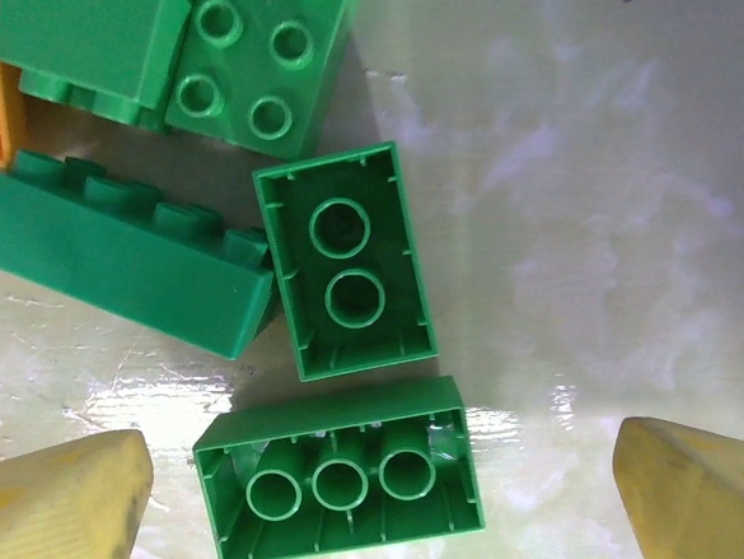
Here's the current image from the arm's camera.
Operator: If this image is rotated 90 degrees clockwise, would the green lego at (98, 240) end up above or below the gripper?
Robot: Above
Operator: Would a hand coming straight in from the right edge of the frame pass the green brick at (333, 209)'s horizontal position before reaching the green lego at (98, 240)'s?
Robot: Yes
